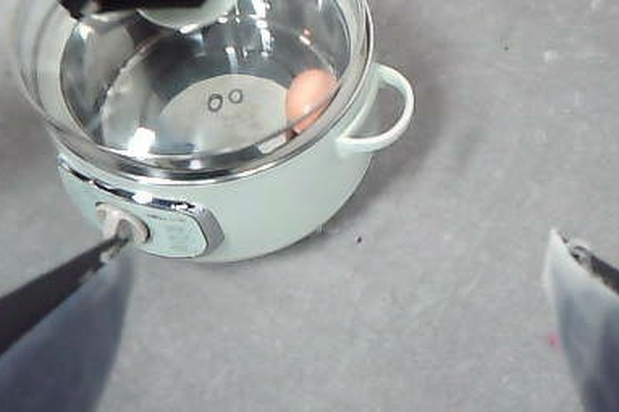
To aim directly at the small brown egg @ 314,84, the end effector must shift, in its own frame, down.
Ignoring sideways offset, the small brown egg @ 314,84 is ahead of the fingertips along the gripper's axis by 415 mm.
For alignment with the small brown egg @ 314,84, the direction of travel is left.
